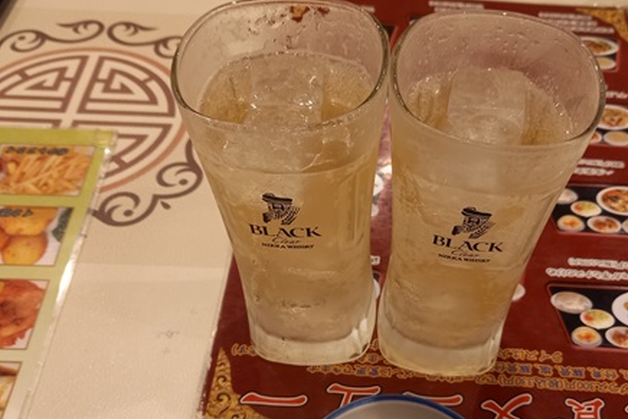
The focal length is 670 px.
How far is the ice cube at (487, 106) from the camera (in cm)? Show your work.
Edges: (447, 107), (527, 106)
Physical size ≈ 3.0 cm
Apparent size = √((527 − 447)² + (107 − 106)²) = 80 px
Distance = focal length × physical size ÷ apparent size = 670 × 3.0 ÷ 80 = 25.1 cm
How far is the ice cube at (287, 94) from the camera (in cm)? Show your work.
Edges: (248, 95), (326, 96)
Physical size ≈ 2.9 cm
Apparent size = √((326 − 248)² + (96 − 95)²) = 78 px
Distance = focal length × physical size ÷ apparent size = 670 × 2.9 ÷ 78 = 24.9 cm
